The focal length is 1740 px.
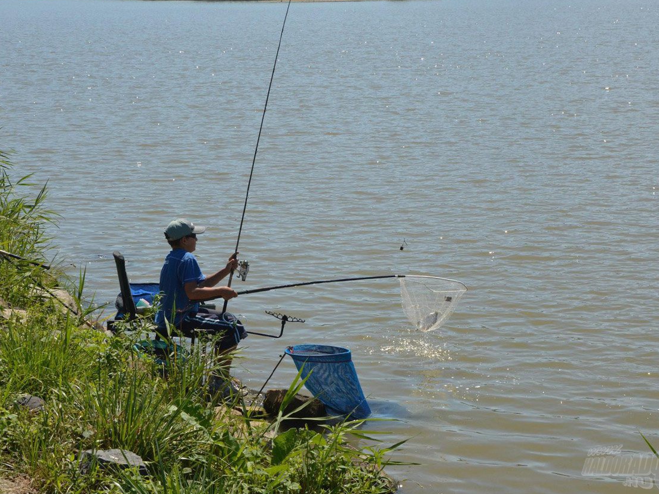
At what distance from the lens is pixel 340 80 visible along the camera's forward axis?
45.7 metres

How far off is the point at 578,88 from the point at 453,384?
29.4 metres

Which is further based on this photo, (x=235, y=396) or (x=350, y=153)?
(x=350, y=153)

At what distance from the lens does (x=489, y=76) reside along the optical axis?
4671cm

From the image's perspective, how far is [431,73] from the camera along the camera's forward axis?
48.8m

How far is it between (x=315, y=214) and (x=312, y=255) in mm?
3040

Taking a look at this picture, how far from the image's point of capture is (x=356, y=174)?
25.1m

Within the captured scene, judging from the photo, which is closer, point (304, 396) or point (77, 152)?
point (304, 396)

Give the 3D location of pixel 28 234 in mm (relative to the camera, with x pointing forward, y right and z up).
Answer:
(15006, -2588, 108)

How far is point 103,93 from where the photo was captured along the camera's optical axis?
139 ft

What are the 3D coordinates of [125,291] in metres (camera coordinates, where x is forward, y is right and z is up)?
(10.82, -1.27, -0.28)

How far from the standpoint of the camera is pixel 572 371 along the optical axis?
12863 millimetres

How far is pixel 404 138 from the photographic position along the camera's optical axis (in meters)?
30.0

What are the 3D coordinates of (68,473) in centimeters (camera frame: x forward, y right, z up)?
(712, -107, -93)

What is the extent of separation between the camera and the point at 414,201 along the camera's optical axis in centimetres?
2222

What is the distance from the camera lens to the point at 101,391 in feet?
26.6

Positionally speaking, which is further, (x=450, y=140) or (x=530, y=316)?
(x=450, y=140)

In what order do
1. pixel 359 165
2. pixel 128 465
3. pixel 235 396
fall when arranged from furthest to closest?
pixel 359 165, pixel 235 396, pixel 128 465

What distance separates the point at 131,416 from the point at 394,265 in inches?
395

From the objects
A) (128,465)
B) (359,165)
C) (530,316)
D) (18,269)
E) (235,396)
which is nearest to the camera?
(128,465)

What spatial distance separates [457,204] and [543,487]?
12079mm

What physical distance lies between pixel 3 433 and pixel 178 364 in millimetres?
1795

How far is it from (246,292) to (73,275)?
5.41 m
